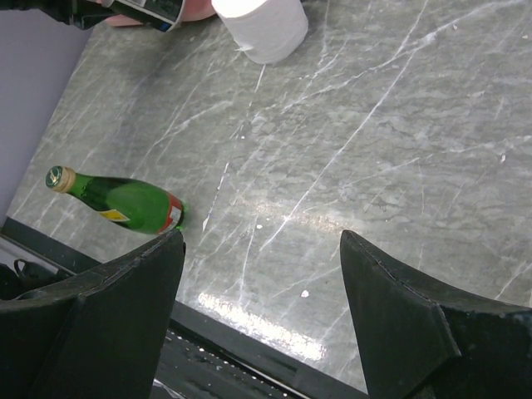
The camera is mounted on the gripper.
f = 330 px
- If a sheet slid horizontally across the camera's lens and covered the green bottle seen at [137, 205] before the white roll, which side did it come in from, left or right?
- left
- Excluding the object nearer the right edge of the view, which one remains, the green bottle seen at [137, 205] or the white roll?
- the green bottle
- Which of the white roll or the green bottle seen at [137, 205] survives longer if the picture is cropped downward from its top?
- the green bottle
